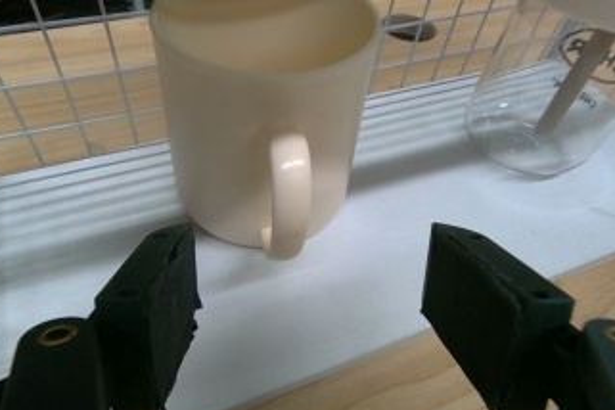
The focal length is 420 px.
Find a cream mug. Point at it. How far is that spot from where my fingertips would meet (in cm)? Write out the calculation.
Where the fingertips would meet: pixel (305, 257), depth ≈ 11.4 cm
Cream mug: pixel (265, 62), depth ≈ 18.3 cm
Ahead = object depth - fingertip depth = 18.3 - 11.4 = 6.9 cm
Right of the fingertips ≈ -1.2 cm
Down from the fingertips ≈ -8.2 cm
Straight-line distance = √(ahead² + right² + down²) = √(6.9² + (-1.2)² + (-8.2)²) = 10.8 cm
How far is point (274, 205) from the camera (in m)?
0.128
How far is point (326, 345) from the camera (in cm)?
16.8
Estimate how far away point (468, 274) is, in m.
0.083
